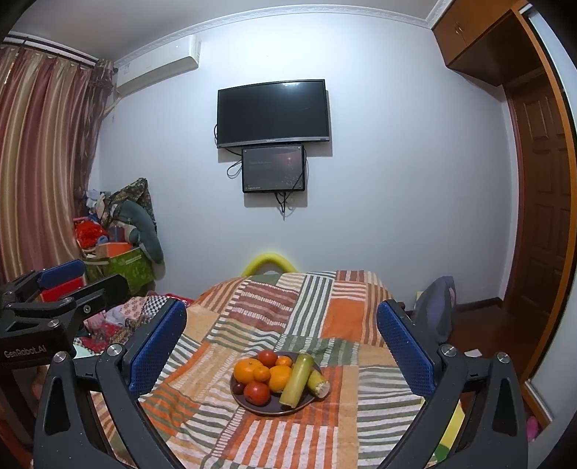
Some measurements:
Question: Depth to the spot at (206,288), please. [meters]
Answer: 1.644 m

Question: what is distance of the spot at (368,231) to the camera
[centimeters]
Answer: 144.9 cm

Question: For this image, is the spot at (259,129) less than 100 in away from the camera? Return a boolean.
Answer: true

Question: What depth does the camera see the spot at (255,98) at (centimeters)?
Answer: 129.0 cm

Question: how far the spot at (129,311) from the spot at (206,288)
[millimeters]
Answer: 751 mm

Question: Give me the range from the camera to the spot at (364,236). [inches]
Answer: 57.4 in

